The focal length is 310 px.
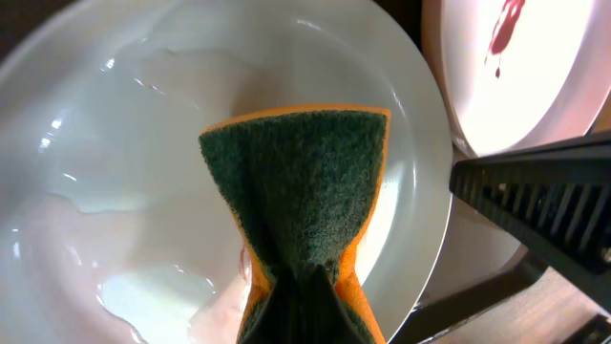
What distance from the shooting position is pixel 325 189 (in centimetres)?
8.2

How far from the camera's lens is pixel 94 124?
0.330 feet

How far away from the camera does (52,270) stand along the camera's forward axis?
10.4 centimetres

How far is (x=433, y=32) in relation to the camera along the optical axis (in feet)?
0.453

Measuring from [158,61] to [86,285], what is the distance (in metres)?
0.083

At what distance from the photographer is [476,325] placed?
0.252 metres

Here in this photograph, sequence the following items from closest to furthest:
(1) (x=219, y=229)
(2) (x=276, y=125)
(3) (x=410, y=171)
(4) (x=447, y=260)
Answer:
(2) (x=276, y=125) → (1) (x=219, y=229) → (3) (x=410, y=171) → (4) (x=447, y=260)

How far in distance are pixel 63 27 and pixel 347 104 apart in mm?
105

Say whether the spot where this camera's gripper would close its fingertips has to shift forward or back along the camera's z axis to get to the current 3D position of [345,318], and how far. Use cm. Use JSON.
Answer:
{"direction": "back", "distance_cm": 3.1}

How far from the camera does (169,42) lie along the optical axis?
0.106 m

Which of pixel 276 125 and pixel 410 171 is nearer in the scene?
pixel 276 125

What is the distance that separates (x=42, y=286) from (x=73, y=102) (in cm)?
6.3

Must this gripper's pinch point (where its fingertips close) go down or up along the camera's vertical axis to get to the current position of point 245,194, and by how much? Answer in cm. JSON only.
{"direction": "up", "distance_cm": 2.8}

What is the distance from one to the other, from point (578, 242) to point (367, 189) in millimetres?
96

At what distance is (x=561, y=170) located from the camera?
115mm

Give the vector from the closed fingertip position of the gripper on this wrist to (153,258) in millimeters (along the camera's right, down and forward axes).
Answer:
(-58, -1, 23)

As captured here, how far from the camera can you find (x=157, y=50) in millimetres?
104

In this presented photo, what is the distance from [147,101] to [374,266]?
139 millimetres

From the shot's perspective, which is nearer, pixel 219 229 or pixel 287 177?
pixel 287 177

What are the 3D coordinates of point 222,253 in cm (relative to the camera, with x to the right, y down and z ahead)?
(-3.5, 3.4, 13.1)

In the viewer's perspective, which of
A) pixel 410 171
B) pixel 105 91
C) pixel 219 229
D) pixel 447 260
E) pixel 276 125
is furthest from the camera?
pixel 447 260

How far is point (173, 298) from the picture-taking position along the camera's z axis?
0.125m

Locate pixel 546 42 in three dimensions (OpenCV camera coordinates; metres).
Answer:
(0.158, -0.086, 0.202)

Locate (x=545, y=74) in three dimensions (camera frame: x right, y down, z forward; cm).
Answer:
(16.4, -6.8, 21.0)

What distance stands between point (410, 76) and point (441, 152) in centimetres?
4.2

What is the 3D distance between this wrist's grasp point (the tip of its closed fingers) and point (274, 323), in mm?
32

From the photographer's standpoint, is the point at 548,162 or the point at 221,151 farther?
the point at 548,162
